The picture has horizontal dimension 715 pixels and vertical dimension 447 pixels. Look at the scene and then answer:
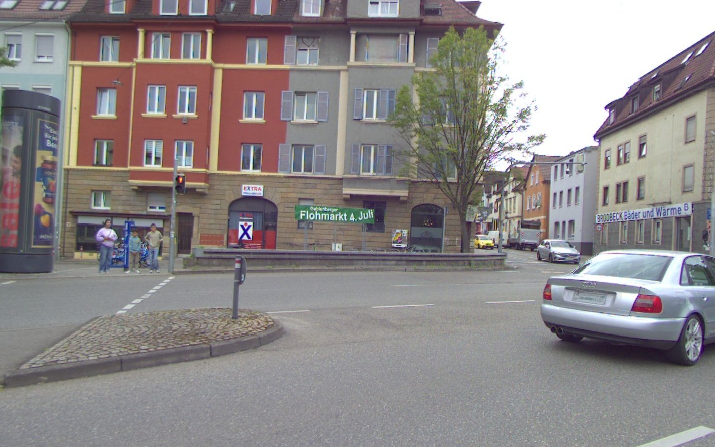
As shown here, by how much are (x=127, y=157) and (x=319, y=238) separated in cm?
1318

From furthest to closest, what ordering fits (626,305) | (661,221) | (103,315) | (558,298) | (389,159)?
1. (661,221)
2. (389,159)
3. (103,315)
4. (558,298)
5. (626,305)

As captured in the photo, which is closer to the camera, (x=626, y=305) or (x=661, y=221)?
(x=626, y=305)

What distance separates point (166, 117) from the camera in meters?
30.5

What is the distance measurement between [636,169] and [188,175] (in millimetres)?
34007

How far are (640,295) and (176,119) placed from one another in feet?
96.7

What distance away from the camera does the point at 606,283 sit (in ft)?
19.6

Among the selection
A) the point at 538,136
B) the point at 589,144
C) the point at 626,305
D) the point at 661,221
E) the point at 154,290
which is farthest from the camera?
the point at 589,144

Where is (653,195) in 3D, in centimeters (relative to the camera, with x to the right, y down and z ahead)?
(2176, -198, 3779)

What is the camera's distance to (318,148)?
30970 mm

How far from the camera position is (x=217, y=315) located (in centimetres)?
713

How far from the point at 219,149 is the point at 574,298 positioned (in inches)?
1099

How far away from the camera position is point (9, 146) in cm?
1295

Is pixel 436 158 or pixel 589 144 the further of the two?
pixel 589 144

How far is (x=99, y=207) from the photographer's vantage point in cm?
3130

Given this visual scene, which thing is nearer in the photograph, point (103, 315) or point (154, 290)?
point (103, 315)

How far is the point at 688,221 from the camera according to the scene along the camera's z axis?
33.6m

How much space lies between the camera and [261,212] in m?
31.1

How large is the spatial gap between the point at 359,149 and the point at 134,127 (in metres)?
14.2

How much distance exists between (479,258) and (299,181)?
12.6 meters

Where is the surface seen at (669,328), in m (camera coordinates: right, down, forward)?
(3.82, 1.25, 6.28)

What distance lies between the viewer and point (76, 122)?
103 ft

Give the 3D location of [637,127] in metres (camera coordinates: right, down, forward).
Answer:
(22.05, -7.26, 40.44)
